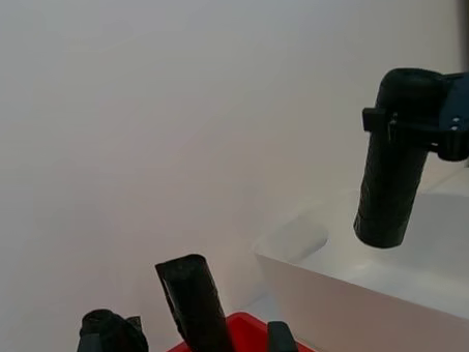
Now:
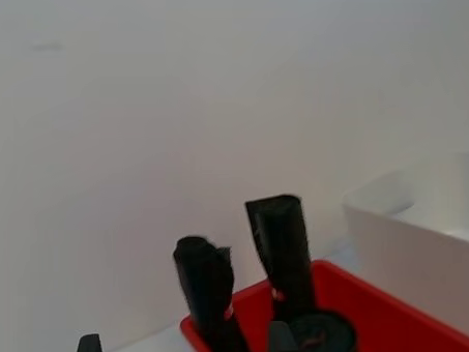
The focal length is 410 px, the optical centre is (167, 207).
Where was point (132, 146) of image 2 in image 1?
[38, 217]
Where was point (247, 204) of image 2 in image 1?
[157, 267]
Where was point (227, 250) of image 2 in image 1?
[136, 318]
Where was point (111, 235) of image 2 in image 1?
[24, 311]
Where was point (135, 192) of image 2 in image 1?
[46, 263]
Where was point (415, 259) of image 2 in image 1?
[323, 303]
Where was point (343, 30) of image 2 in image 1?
[238, 87]
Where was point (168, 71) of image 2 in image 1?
[69, 140]
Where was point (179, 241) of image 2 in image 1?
[84, 318]
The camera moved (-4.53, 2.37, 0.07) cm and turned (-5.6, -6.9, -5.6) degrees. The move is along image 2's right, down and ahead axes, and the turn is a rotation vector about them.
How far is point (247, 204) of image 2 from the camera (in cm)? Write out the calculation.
Match in image 1: (157, 267)
Lens distortion: small
With the camera's turn undone = (157, 267) rotated by (5.6, 6.9, 5.6) degrees = (202, 228)
Shift in x = 202 - 247 = -45 px
Pixels from centre = 202 - 167 = 35 px
Depth = (focal length * move right - pixels from centre * move ahead) / shift = (410 * (-4.53) - 35 * 0.07) / (-45) = (-1857.3 - 2.45) / (-45) = -1859.75 / (-45) = 41.3 cm
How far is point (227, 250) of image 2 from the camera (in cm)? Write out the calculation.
Match in image 1: (136, 318)
Lens distortion: small
With the camera's turn undone = (136, 318) rotated by (5.6, 6.9, 5.6) degrees = (177, 275)
Shift in x = 177 - 227 = -50 px
Pixels from centre = 177 - 167 = 10 px
Depth = (focal length * move right - pixels from centre * move ahead) / shift = (410 * (-4.53) - 10 * 0.07) / (-50) = (-1857.3 - 0.7) / (-50) = -1858 / (-50) = 37.2 cm
